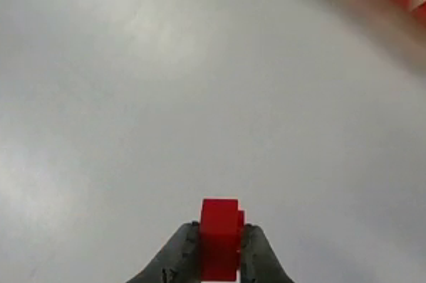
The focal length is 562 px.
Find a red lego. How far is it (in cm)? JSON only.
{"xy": [221, 237], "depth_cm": 14.3}
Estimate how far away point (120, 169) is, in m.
0.297
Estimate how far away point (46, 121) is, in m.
0.294
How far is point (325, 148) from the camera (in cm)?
29.5
